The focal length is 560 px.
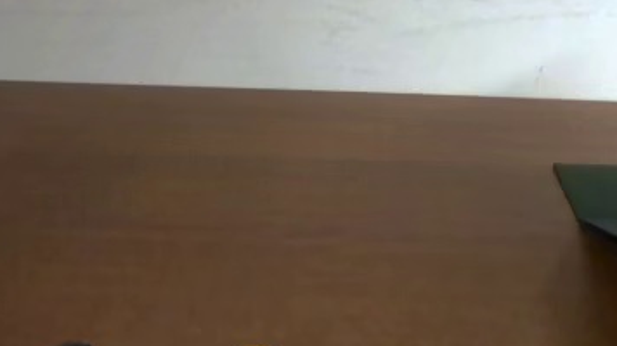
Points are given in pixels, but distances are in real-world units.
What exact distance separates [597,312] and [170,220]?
301mm

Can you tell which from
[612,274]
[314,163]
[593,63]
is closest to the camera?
[612,274]

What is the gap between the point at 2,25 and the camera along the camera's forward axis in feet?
2.134

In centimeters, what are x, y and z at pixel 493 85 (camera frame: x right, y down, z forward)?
(20.2, -9.6, 59.8)

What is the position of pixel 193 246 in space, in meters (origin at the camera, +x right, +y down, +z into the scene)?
(-0.079, 0.051, 0.403)

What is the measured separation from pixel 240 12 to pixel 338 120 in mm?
158

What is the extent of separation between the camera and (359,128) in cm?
54.7

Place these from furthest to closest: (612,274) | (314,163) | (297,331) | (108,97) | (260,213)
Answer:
(108,97), (314,163), (260,213), (612,274), (297,331)

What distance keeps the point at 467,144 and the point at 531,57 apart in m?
0.144

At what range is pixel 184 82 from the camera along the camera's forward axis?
2.130ft

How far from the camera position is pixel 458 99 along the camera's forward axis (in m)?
0.601

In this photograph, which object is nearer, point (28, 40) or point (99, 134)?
point (99, 134)

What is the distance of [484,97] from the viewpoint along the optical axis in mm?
603

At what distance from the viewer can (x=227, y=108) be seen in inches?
23.63

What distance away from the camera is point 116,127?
1.864 feet

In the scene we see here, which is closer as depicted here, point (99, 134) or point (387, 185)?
point (387, 185)

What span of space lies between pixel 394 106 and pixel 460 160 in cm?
12.6

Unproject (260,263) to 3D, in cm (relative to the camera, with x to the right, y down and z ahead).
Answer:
(-3.1, 6.1, 38.3)

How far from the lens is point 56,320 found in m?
0.348

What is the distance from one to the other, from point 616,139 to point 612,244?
0.173 m

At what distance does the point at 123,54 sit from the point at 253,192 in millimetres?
284

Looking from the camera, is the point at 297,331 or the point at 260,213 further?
the point at 260,213

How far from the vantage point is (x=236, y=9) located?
60.0 centimetres
